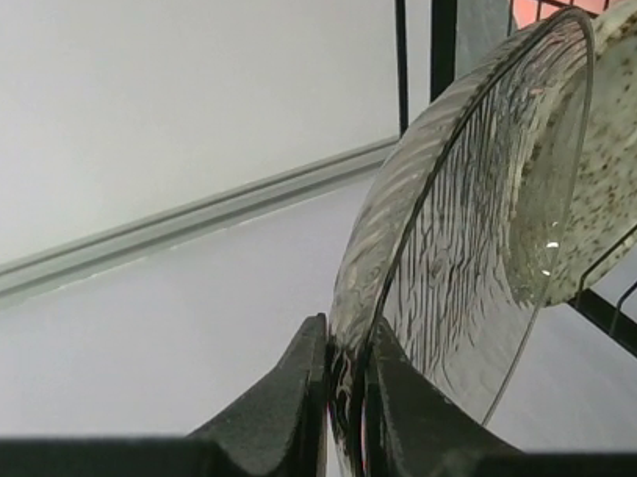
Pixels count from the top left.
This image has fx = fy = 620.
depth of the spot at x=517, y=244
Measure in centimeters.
It's about 19.8 centimeters away.
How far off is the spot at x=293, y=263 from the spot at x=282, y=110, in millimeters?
Somewhere around 181 millimeters.
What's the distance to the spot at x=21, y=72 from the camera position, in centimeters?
The depth is 56.2 centimeters.
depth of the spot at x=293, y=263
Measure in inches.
It's about 25.6 inches away.
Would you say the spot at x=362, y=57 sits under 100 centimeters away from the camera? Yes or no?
yes
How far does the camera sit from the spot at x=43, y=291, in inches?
About 25.2 inches from the camera.
